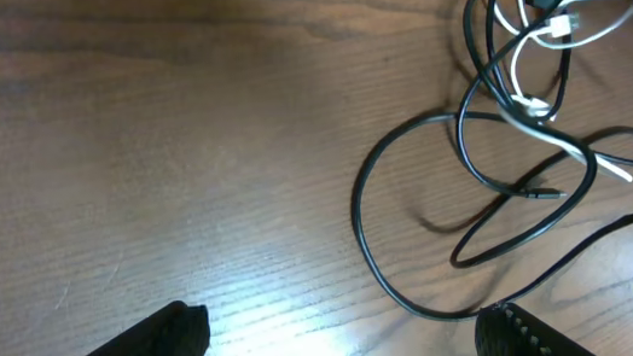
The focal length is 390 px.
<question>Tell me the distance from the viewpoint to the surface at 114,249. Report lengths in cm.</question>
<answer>approx. 20.9 cm</answer>
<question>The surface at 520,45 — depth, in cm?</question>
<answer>approx. 28.2 cm</answer>
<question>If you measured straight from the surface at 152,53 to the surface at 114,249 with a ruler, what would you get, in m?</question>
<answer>approx. 0.104 m</answer>
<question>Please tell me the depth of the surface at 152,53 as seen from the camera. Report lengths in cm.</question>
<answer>approx. 21.3 cm</answer>
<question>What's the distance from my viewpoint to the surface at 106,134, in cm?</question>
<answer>approx. 20.8 cm</answer>
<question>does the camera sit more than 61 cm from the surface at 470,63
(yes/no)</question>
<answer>no</answer>
